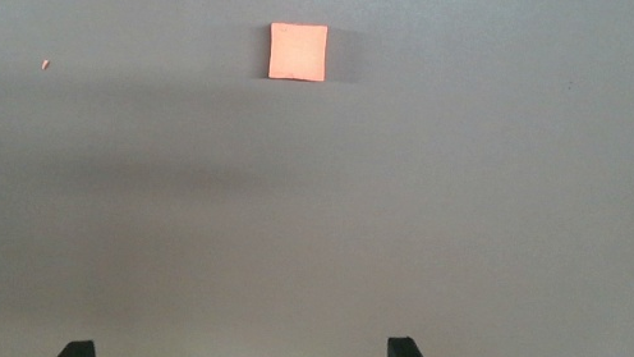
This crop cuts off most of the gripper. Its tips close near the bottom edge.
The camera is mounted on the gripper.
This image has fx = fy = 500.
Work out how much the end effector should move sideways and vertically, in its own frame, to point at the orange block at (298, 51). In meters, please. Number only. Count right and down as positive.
[0.040, -0.140]
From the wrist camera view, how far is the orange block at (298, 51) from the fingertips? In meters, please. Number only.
0.427
